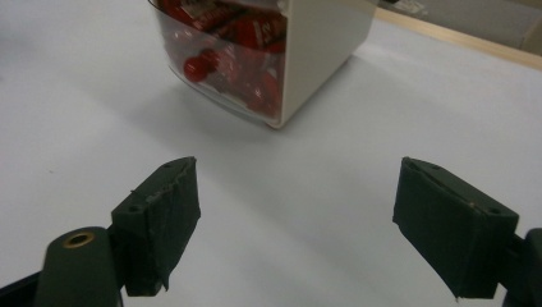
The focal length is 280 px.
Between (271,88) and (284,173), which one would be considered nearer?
(271,88)

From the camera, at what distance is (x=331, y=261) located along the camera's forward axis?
0.559 feet

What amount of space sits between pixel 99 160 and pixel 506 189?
307 millimetres

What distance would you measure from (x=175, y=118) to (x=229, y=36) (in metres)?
0.10

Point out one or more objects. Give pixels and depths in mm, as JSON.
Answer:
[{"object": "drawer", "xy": [220, 60], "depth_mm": 190}]

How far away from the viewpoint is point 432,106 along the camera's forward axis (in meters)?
0.26

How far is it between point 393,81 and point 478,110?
8.0 centimetres

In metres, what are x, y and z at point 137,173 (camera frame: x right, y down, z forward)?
(-0.099, 0.015, 0.206)

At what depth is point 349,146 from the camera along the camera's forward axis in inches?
8.84

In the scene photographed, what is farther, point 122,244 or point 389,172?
point 389,172

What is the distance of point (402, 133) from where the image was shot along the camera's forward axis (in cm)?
23.5

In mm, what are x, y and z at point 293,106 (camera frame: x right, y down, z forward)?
(17, -35, 209)

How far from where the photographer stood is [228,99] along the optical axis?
215 millimetres

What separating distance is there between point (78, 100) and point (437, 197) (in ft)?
0.95

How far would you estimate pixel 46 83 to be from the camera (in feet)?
0.88

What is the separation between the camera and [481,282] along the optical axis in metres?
0.07

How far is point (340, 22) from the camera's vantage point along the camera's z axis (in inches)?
7.94

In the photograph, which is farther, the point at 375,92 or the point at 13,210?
the point at 375,92
